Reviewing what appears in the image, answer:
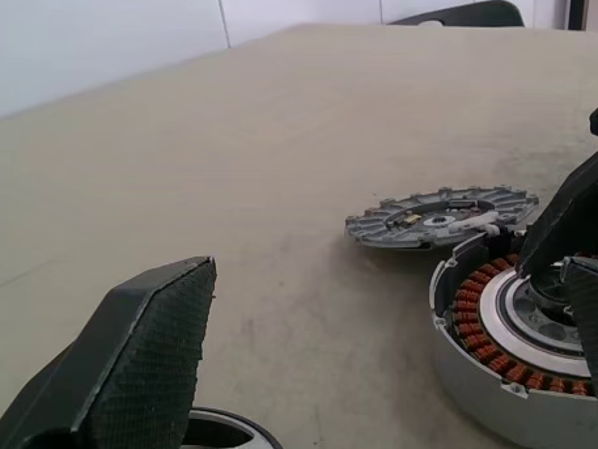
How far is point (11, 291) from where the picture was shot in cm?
29.5

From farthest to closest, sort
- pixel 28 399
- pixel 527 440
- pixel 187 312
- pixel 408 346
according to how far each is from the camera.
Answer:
pixel 408 346
pixel 527 440
pixel 187 312
pixel 28 399

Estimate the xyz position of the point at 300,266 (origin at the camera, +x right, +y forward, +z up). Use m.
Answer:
(0.001, 0.270, -0.022)

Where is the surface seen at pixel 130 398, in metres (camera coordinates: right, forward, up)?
(-0.021, 0.067, -0.022)

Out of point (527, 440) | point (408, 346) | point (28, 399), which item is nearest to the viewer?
point (28, 399)

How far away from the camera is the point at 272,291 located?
0.26 m

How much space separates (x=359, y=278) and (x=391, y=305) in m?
0.03

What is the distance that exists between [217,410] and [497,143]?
11.01 inches

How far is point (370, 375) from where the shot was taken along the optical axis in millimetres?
197

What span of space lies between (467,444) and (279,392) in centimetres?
7.1

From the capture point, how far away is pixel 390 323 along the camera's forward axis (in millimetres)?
220

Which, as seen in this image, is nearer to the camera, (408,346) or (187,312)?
(187,312)

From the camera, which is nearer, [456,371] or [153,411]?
[153,411]

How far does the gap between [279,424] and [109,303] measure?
4.93 inches

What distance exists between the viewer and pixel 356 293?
0.792ft

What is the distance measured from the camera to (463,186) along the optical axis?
0.32 metres

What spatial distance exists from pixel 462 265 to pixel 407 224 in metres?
0.05

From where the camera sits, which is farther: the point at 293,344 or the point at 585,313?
the point at 293,344

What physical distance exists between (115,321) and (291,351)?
0.497 ft

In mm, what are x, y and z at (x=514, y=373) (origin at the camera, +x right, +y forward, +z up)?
(67, 156, -47)

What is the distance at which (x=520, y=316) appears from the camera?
0.18m

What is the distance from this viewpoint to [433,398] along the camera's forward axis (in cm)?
18.2

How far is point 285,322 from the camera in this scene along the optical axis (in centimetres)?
23.2
